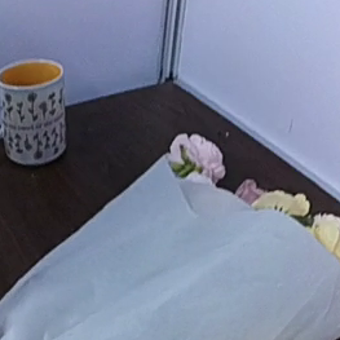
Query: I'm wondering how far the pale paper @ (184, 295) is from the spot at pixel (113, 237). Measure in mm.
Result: 130 mm
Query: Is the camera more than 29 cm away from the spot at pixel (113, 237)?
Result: Yes
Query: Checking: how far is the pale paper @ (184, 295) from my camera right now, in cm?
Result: 27.7 cm
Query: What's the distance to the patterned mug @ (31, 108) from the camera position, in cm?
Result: 52.0 cm
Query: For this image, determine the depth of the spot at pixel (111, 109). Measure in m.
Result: 0.717 m
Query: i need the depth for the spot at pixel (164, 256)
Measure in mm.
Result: 355 mm
